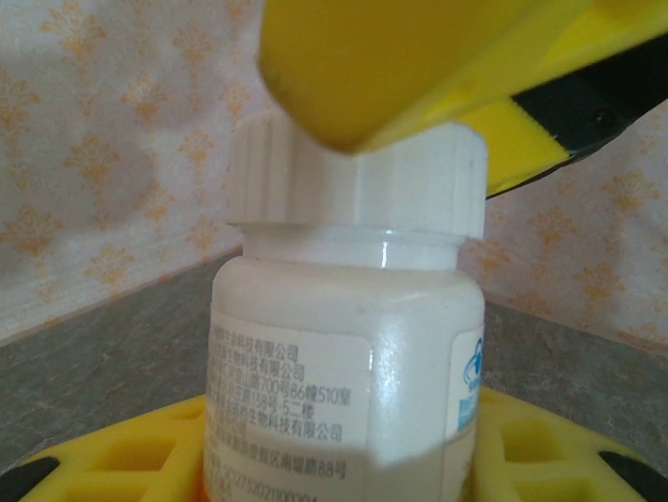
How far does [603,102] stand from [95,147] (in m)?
0.472

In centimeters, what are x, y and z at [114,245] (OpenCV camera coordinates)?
(-25.9, -0.7, 49.1)

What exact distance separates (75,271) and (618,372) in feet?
1.937

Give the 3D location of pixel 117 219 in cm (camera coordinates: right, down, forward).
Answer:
(-25.3, -3.7, 48.7)

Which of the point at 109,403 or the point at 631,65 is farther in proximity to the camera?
the point at 109,403

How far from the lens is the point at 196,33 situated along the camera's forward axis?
513 millimetres

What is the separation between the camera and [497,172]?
110 millimetres

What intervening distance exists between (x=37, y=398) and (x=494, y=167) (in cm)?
39.2

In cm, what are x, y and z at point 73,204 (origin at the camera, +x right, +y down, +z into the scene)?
(-27.6, -4.9, 43.8)

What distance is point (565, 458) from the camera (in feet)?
0.199

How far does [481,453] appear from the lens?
0.062m

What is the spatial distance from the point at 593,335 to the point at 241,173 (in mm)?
550

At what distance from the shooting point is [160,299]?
50.1 cm

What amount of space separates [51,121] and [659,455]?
2.006ft

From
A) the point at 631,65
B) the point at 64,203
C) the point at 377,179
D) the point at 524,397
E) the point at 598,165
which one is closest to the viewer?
the point at 377,179

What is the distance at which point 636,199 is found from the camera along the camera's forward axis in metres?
0.504

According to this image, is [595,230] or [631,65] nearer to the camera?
[631,65]

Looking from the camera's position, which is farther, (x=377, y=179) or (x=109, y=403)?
(x=109, y=403)

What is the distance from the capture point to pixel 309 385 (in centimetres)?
5.4

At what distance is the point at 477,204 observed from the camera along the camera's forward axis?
0.064 m

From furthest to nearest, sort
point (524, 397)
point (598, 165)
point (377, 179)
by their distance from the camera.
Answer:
point (598, 165) > point (524, 397) > point (377, 179)

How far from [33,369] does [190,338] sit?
136 millimetres

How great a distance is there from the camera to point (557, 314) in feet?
1.943
